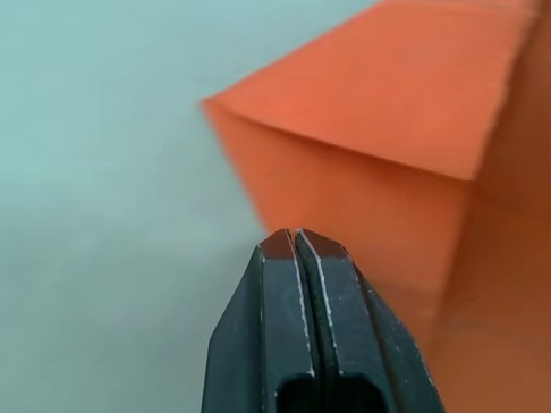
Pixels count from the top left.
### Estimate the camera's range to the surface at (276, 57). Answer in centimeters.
13cm.

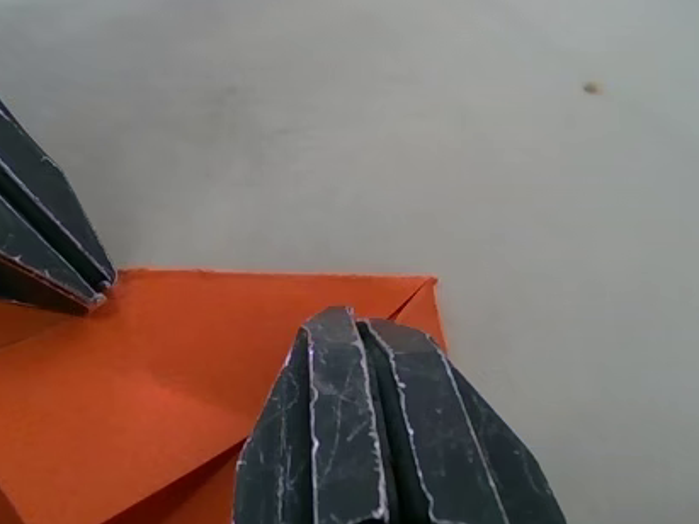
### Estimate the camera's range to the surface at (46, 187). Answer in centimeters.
10cm.

